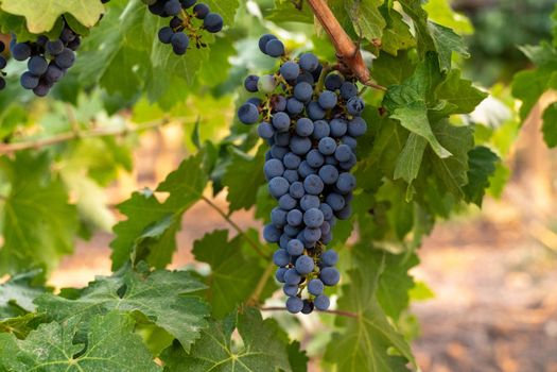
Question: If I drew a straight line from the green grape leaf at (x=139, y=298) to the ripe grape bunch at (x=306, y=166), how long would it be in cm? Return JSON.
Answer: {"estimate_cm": 14.8}

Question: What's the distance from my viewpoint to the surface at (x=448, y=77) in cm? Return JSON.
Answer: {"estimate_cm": 75.5}

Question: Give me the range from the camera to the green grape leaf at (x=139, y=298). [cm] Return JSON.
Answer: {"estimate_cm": 76.7}

